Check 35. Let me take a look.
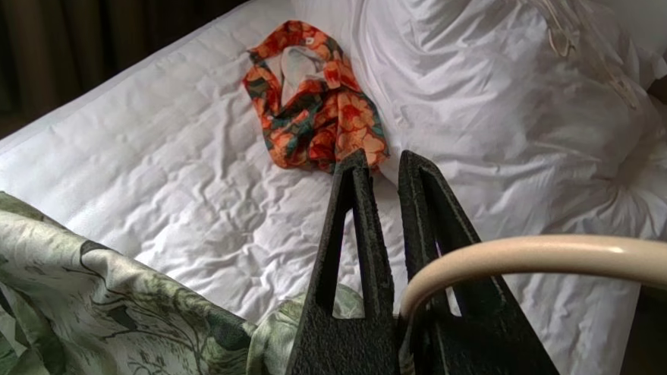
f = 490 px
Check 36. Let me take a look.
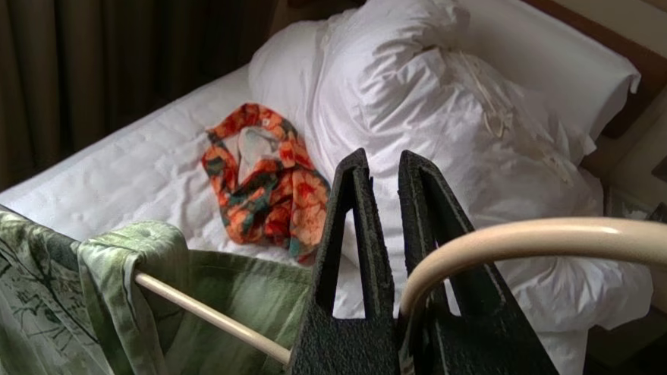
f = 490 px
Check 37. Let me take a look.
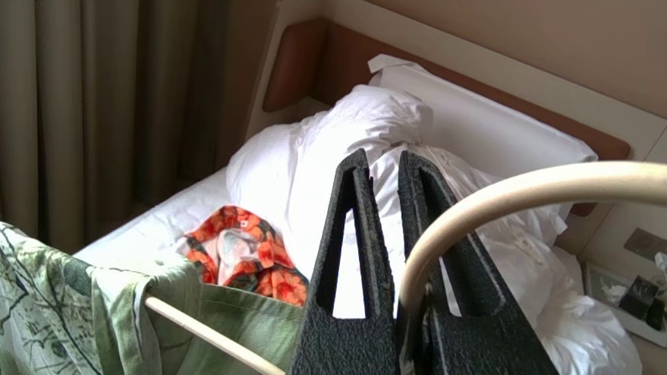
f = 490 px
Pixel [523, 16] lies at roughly 150.1 cm from the camera.
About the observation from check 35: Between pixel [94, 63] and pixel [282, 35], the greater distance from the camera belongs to pixel [94, 63].
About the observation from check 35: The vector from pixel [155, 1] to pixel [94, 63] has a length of 31.6 cm.
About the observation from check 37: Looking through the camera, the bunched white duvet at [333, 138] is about 117.9 cm away.
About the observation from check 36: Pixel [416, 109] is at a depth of 101.7 cm.
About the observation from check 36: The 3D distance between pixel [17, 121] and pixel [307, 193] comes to 115.6 cm.
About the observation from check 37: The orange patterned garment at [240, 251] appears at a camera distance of 114.7 cm.
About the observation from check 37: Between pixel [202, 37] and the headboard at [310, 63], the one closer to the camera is the headboard at [310, 63].
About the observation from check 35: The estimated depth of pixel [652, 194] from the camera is 103.8 cm.
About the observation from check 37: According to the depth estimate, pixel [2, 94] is 152.1 cm from the camera.
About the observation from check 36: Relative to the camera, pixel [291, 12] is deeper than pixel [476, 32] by 26.2 cm.
